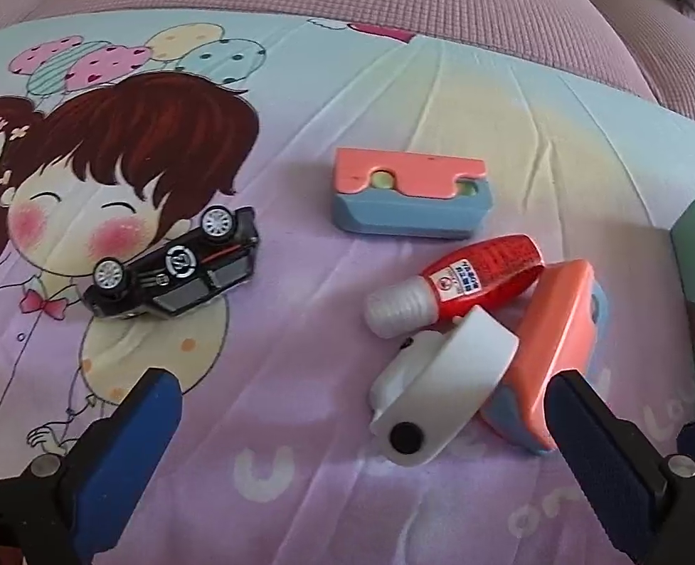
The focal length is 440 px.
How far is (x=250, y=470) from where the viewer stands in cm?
13.6

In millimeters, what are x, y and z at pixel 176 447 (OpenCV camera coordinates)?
(-59, 58, 137)

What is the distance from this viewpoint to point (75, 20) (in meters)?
0.293

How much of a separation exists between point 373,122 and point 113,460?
0.657 ft

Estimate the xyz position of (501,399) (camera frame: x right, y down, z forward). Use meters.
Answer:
(0.049, 0.039, 0.132)

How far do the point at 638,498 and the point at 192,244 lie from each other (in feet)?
0.486

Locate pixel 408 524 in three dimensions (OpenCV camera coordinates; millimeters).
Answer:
(20, 82, 130)

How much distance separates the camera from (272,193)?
192 millimetres

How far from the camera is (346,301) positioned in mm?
171

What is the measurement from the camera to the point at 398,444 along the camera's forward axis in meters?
0.115

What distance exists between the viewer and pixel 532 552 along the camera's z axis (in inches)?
4.89

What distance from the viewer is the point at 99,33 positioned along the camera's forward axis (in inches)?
10.60

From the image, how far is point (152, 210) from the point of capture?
0.183 m

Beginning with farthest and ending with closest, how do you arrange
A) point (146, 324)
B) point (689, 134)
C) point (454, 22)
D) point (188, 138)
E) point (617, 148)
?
point (454, 22), point (689, 134), point (617, 148), point (188, 138), point (146, 324)

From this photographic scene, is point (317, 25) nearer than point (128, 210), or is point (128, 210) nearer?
point (128, 210)

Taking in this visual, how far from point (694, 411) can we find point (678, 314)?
0.052 metres

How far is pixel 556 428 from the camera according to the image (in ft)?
0.336

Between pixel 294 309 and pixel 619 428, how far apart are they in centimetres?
12.1

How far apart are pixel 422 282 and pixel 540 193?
9.7 cm

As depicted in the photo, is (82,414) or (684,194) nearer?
(82,414)

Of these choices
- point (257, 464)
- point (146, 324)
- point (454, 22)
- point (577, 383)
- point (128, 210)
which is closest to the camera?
point (577, 383)

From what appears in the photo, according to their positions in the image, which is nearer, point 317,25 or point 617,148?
point 617,148

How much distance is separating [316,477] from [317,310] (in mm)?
63
